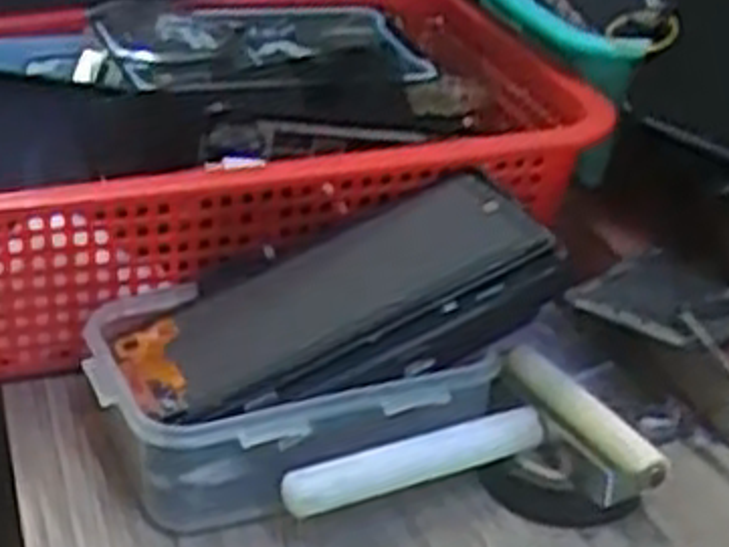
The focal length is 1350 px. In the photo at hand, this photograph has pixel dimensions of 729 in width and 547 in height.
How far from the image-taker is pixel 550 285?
479 millimetres

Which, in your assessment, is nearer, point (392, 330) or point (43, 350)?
point (392, 330)

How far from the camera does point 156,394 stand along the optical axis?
0.460 m

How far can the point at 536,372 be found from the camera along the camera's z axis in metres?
0.504

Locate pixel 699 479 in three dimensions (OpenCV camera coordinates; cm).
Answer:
(12.2, 7.6, 50.9)

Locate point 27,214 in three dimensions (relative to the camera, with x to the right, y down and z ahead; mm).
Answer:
(-123, -22, 484)

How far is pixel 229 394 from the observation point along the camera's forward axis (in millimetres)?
450

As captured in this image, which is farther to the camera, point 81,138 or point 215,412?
point 81,138

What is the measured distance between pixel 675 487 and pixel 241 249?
7.23 inches

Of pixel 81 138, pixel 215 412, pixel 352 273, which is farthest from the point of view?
pixel 81 138

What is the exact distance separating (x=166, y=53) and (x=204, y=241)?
0.104 m

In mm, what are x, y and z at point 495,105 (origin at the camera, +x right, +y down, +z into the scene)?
(59, -77, 638)

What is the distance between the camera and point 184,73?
0.575m

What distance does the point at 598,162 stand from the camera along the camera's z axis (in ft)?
2.041

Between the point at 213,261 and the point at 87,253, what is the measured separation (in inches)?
1.99

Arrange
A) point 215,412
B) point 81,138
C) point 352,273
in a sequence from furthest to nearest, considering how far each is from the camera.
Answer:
point 81,138
point 352,273
point 215,412

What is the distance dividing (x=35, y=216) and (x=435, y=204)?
14.8 cm

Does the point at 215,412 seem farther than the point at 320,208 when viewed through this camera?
No

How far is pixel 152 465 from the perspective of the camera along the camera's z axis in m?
0.451

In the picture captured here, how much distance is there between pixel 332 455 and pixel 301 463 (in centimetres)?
1.1

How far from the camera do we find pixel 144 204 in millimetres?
494

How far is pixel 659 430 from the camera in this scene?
527 millimetres
